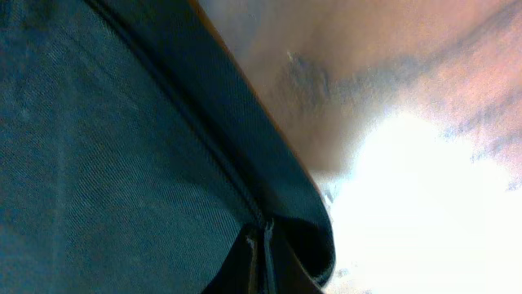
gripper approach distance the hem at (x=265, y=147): 0.020 metres
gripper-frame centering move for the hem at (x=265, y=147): right by 0.003 metres and up by 0.029 metres
